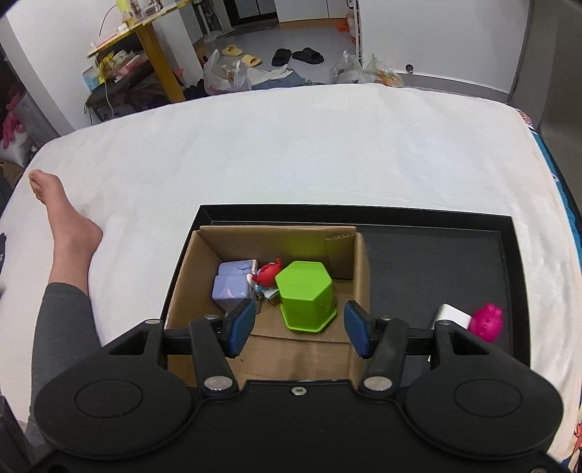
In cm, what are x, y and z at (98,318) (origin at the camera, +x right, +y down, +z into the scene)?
(-30.7, 11.6, 32.1)

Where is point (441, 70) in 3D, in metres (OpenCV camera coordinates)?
(0.743, -0.903, 1.080)

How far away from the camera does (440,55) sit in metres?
1.006

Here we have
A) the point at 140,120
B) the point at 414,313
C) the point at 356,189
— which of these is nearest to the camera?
the point at 414,313

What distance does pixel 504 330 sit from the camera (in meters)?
0.228

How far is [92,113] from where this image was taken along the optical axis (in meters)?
1.100

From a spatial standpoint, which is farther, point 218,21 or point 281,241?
point 218,21

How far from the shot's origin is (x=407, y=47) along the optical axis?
1021 mm

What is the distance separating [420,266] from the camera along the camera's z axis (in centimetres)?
28.1

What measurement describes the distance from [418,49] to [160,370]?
1520mm

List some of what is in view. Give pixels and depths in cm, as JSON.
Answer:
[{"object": "pink toy", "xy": [486, 322], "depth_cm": 20.7}, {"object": "green cup", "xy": [307, 295], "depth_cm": 22.1}]

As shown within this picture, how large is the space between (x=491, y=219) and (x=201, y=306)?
1.104 ft

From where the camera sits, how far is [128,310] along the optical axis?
0.319 metres

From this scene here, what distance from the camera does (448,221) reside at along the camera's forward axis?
0.937 ft

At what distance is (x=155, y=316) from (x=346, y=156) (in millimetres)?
352

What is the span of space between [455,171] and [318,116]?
0.829 feet

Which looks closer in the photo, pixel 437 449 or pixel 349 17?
pixel 437 449

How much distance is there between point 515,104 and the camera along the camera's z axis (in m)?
0.989
